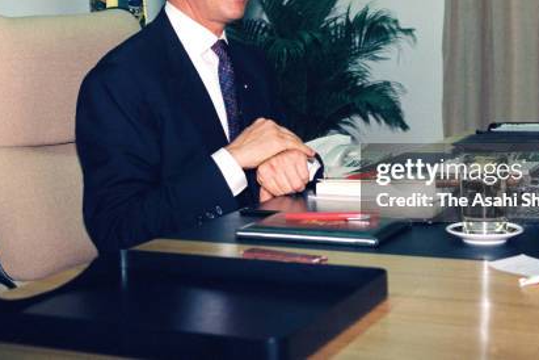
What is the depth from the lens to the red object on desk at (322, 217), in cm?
139.5
